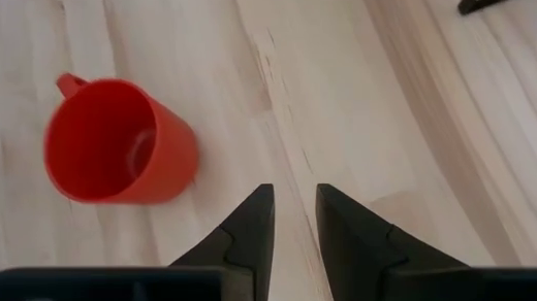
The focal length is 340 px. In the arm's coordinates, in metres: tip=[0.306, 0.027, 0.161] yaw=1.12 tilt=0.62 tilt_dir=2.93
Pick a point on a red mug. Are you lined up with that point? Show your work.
Red mug: pixel (117, 153)
Spot straight below the gripper: (317, 211)
Error right in the image ~ -0.170 m
Error up in the image ~ 0.050 m
Image right, in the arm's axes = (cos(yaw), sin(yaw)) = (cos(1.12), sin(1.12)) = (0.436, 0.900)
Image up, in the arm's axes = (-sin(yaw), cos(yaw)) = (-0.900, 0.436)
Move = error right * image right + error up * image up = -0.170 * (0.436, 0.900) + 0.050 * (-0.900, 0.436) = (-0.119, -0.131) m
Target = tip + move = (0.306, 0.027) + (-0.119, -0.131) = (0.187, -0.104) m
Length of the move = sqrt((-0.119)**2 + (-0.131)**2) = 0.177 m
Lined up (within 0.02 m)? 0.177 >= 0.02, so no
